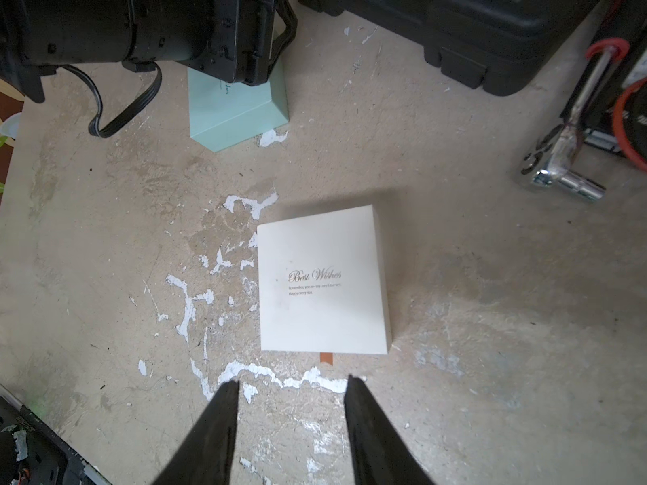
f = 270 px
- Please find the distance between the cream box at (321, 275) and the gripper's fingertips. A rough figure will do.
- About 11 centimeters.
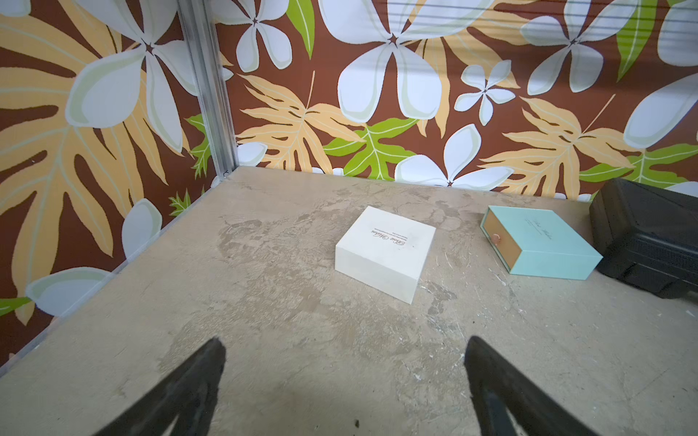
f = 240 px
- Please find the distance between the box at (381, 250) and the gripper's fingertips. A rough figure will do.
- About 17 centimeters.
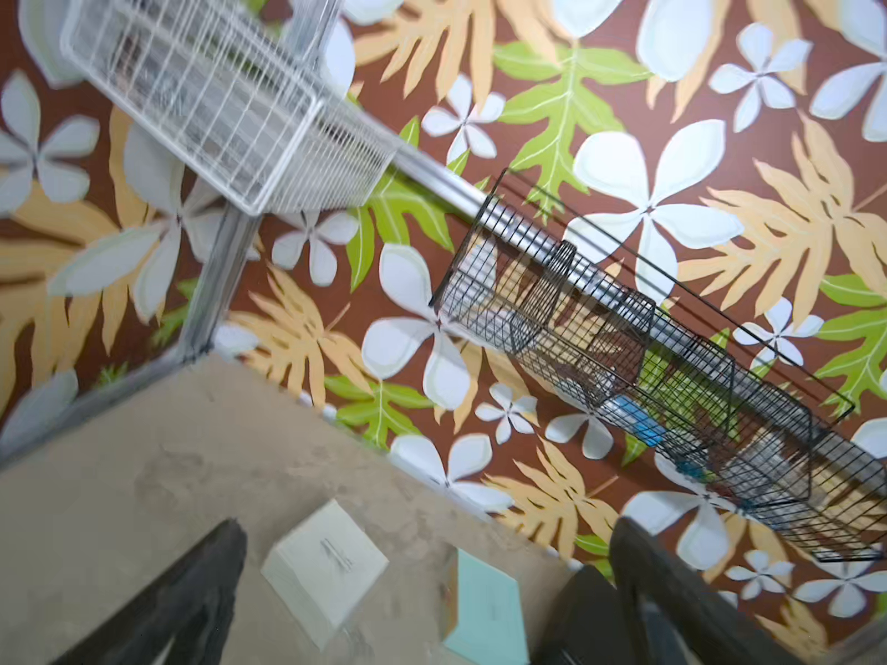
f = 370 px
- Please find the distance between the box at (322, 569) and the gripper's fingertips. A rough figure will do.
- About 33 centimeters.
